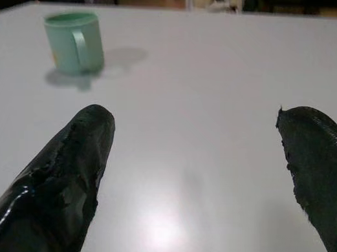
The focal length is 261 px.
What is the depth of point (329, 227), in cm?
7.1
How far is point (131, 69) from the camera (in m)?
0.407
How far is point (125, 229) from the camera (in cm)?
18.5
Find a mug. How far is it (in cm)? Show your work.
Location: (74, 42)
Edge pixels: (50, 47), (101, 39)
Apparent span = √((101 - 50)² + (47 - 39)²) = 52 px
Physical span ≈ 7.2 cm
Depth = focal length × physical span / apparent span = 261 × 7.2 / 52 = 36.1 cm
